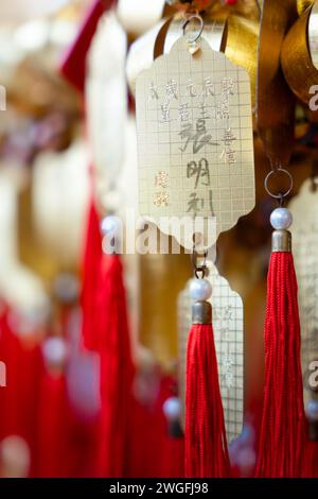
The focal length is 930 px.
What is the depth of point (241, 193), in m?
0.326
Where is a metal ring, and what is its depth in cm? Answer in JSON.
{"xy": [281, 193], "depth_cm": 33.6}
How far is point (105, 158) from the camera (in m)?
0.408
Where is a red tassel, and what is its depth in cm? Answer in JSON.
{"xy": [281, 377], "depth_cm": 32.7}
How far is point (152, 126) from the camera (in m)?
0.333
